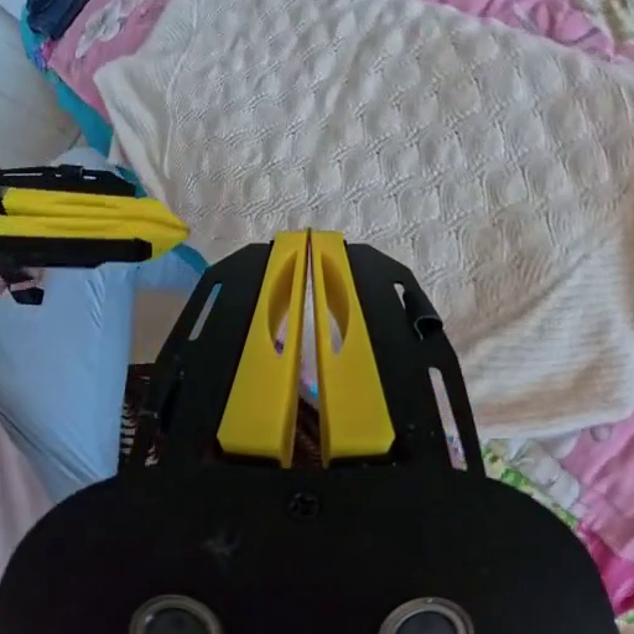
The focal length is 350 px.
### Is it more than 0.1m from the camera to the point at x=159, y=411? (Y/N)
N

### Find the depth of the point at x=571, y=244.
~0.170m

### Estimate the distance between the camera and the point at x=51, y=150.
~0.946m

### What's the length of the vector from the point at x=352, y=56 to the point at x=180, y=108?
~0.150m

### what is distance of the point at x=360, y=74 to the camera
~0.196m

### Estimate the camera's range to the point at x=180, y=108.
~0.239m

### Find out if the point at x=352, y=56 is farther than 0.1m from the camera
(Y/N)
Y

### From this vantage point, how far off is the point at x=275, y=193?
~0.222m

